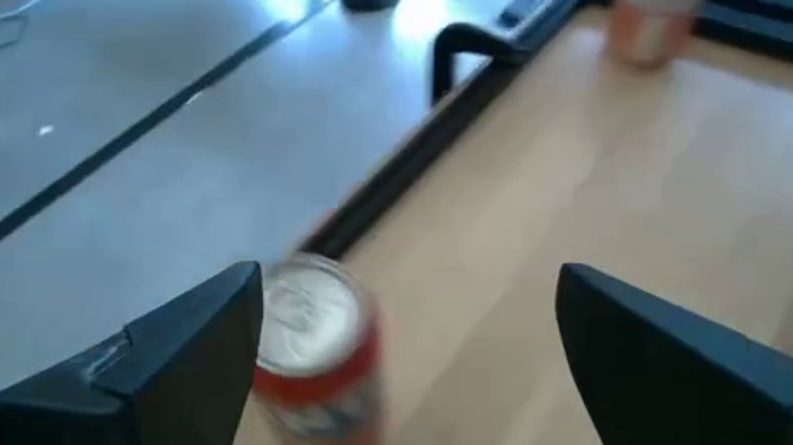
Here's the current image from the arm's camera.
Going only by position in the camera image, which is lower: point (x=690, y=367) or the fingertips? Point (x=690, y=367).
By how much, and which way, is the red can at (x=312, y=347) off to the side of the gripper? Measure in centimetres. Left: 2.2 centimeters.
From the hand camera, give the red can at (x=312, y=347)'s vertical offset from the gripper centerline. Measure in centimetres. Down: 6.9 centimeters.
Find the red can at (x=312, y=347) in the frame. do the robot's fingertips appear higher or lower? Higher.
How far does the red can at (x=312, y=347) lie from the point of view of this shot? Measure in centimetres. 20.8 centimeters.
